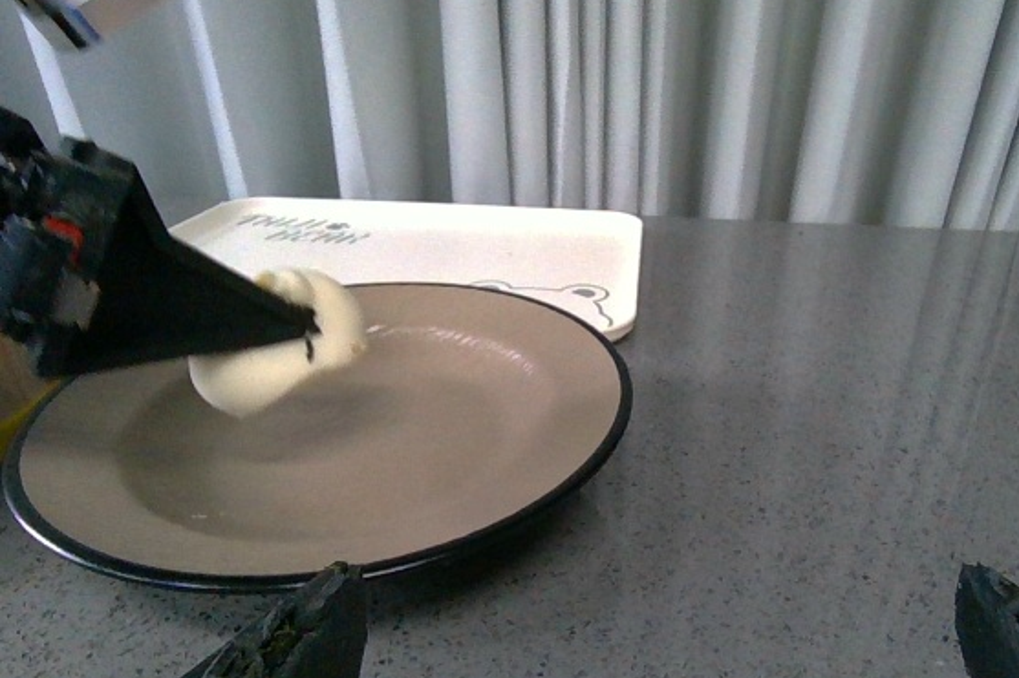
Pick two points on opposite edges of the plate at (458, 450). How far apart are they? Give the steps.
Physical size ≈ 21.1 cm
Opposite edges: (23, 527), (623, 363)
Size in pixels = √((623 - 23)² + (527 - 363)²) = 622 px
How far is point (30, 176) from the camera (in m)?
0.19
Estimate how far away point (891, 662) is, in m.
0.23
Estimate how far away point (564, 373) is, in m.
0.32
